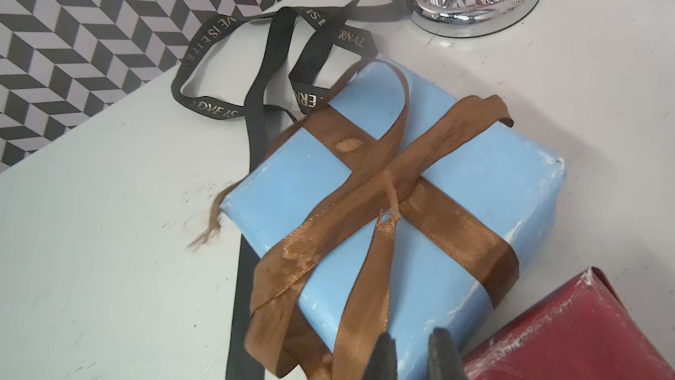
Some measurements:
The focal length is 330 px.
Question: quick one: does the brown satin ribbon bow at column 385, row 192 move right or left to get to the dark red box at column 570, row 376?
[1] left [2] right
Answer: 2

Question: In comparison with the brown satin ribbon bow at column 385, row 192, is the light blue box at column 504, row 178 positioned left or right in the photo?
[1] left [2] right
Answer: 2

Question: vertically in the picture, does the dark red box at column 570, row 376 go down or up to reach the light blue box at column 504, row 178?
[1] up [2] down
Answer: 1

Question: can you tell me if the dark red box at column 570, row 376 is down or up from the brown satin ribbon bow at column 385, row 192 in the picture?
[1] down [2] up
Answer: 1

